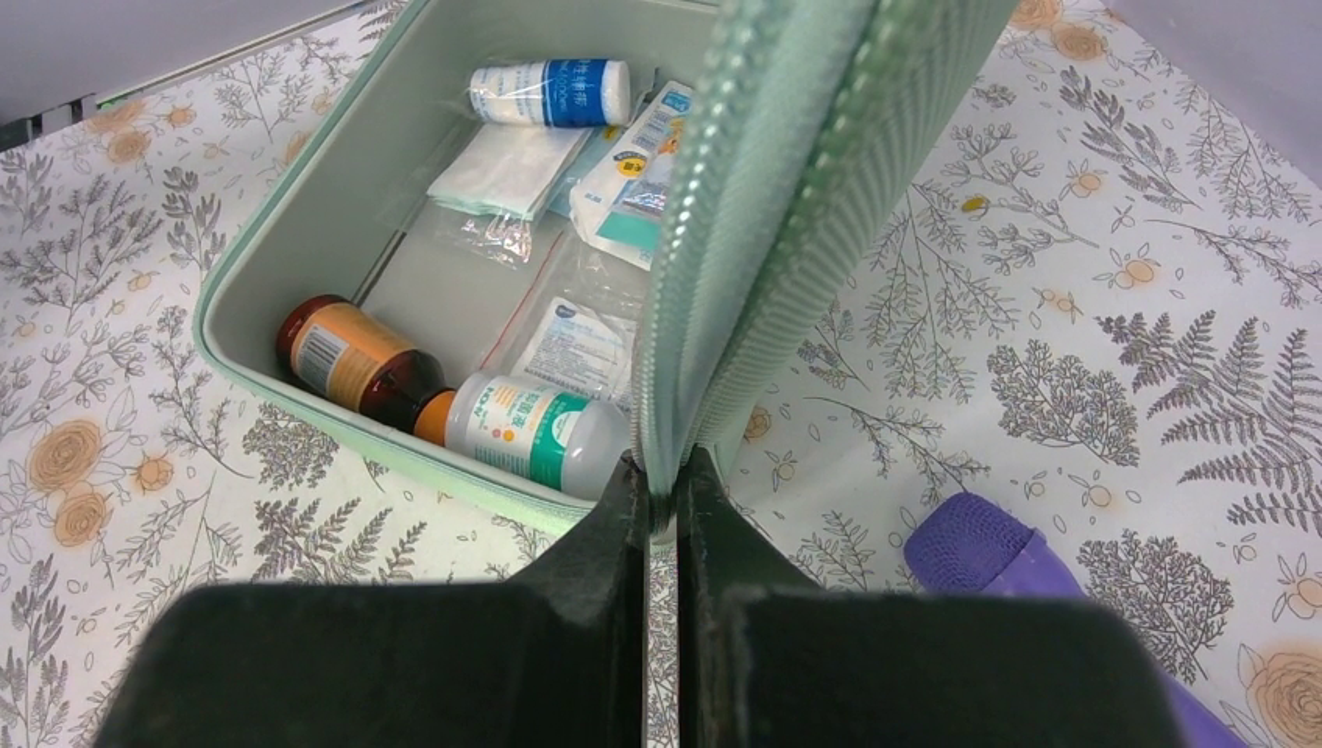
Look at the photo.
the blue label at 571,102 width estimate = 3.1 cm
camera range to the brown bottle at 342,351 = 30.0 cm
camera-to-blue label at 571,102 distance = 35.0 cm
